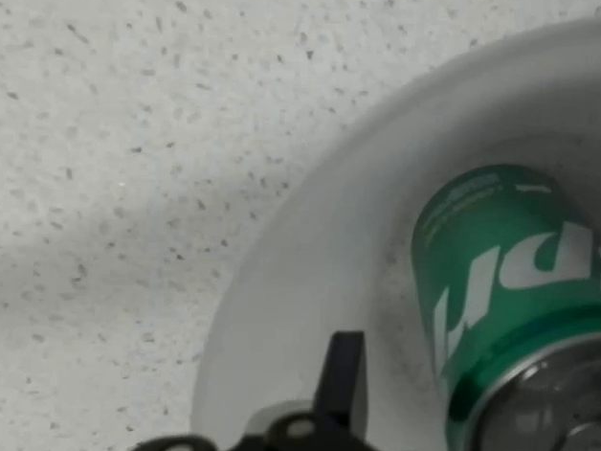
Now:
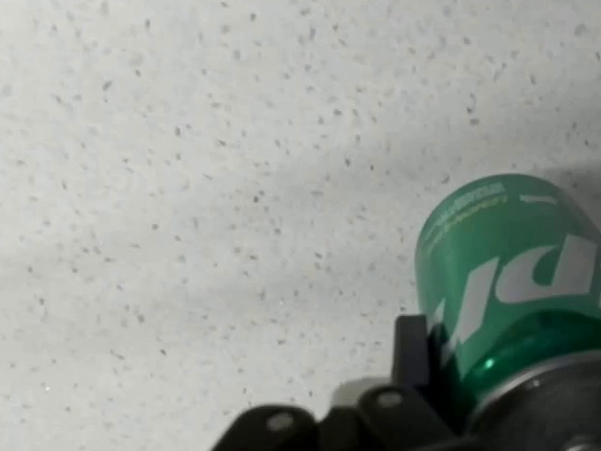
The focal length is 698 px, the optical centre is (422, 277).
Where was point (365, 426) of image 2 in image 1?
on the gripper
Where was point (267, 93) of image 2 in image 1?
out of view
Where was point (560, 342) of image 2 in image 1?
moved
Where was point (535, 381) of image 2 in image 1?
moved
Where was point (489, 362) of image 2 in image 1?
moved
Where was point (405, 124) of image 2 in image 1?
out of view
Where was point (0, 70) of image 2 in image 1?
out of view
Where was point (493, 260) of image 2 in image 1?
moved
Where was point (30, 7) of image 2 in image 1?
out of view
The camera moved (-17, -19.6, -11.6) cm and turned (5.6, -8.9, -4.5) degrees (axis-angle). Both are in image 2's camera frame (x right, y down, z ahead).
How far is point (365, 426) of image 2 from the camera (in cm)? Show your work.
Match in image 1: it moves with the camera, so can't triangulate
Depth ≈ 11.6 cm
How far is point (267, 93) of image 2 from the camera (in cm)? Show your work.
Match in image 1: out of view, so can't triangulate
Depth ≈ 25.1 cm
